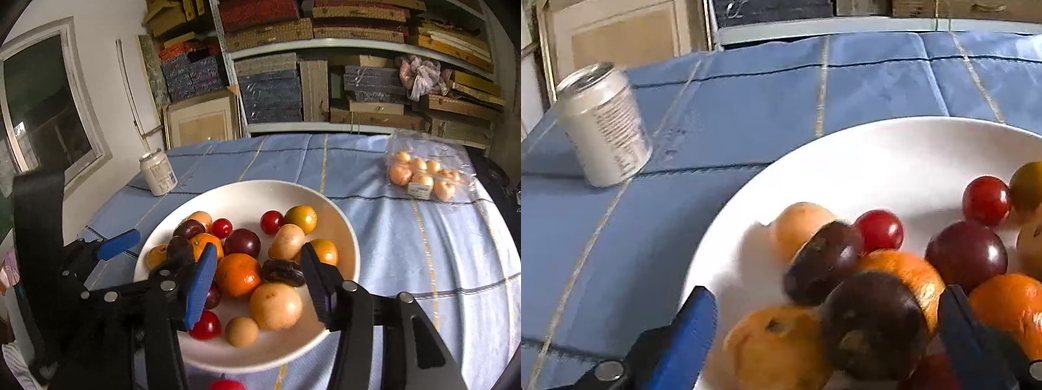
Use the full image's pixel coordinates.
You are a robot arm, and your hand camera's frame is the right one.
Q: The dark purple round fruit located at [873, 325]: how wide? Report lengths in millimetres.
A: 37 millimetres
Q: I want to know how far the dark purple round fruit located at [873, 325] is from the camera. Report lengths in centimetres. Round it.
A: 13 centimetres
